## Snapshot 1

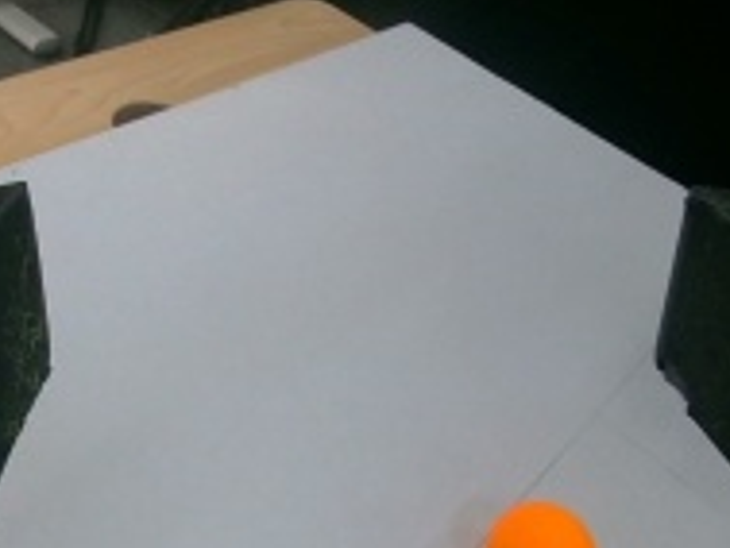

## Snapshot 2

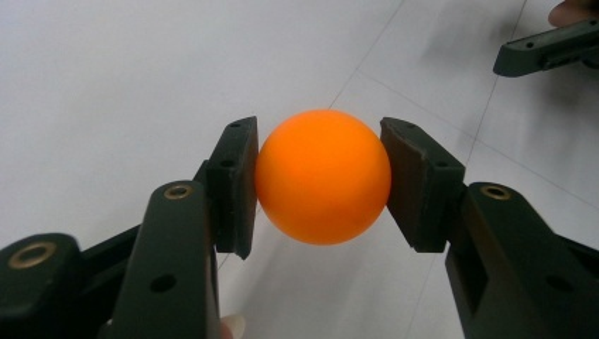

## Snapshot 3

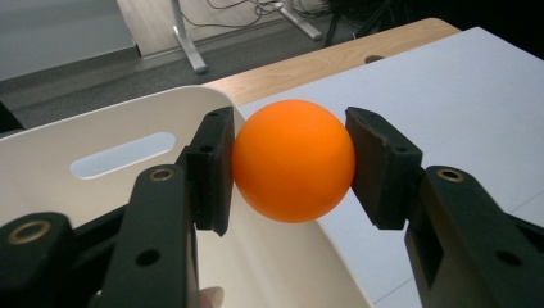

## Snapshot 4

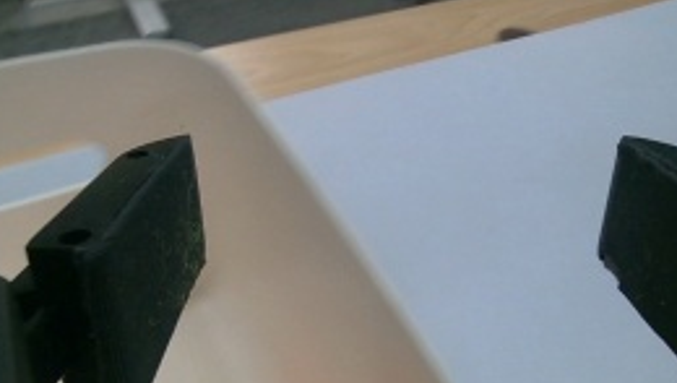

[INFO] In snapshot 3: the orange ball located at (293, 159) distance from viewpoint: 9 centimetres.
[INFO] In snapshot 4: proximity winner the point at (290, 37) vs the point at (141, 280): The point at (141, 280).
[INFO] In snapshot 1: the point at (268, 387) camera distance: 37 centimetres.
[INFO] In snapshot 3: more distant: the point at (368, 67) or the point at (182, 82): The point at (182, 82).
